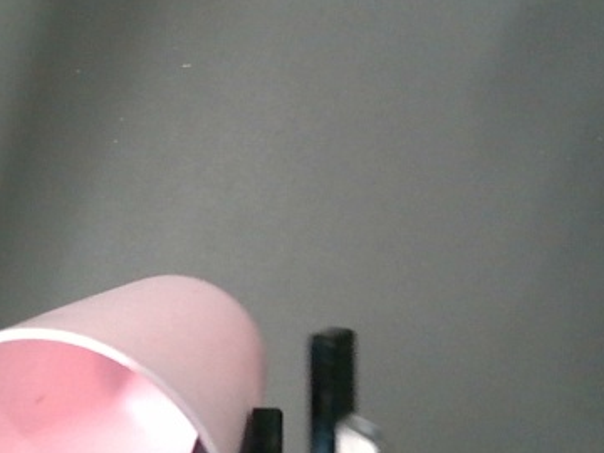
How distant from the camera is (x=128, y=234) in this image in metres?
0.631

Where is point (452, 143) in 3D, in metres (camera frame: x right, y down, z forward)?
(0.124, -0.069, 0.548)

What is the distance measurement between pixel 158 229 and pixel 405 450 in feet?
1.074

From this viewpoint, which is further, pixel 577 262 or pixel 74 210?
pixel 74 210

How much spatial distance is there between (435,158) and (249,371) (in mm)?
409

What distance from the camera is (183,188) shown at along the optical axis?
1.985 ft

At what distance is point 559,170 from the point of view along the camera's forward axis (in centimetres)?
53.9

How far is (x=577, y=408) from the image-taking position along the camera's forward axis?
1.971 feet

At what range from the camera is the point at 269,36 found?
548 millimetres

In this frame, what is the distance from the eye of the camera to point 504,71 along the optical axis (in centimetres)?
52.3

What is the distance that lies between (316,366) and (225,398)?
0.145ft

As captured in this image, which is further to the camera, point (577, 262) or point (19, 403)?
point (577, 262)

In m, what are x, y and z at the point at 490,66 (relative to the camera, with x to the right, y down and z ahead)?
(0.150, -0.128, 0.524)

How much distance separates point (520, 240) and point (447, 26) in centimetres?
19.0

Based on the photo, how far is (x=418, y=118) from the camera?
54.7 cm

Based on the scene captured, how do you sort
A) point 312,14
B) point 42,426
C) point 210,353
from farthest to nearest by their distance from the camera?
point 312,14 → point 42,426 → point 210,353

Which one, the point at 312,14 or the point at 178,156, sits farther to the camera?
the point at 178,156

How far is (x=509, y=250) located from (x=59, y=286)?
444mm

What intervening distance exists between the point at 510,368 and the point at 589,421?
87mm

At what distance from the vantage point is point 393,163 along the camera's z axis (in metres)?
0.562

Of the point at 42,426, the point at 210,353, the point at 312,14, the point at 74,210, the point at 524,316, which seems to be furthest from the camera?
the point at 74,210

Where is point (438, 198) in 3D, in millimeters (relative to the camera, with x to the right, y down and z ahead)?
(117, -24, 565)

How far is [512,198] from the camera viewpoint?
1.815ft
